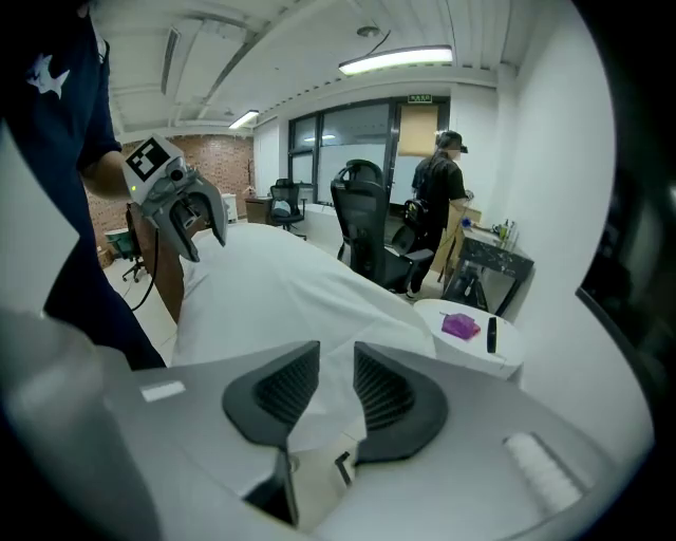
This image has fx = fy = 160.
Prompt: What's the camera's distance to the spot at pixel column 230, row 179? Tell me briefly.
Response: Somewhere near 3.56 m.

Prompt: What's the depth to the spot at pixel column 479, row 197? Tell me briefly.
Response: Somewhere near 1.52 m.

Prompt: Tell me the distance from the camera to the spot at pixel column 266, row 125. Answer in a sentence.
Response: The depth is 3.12 m.

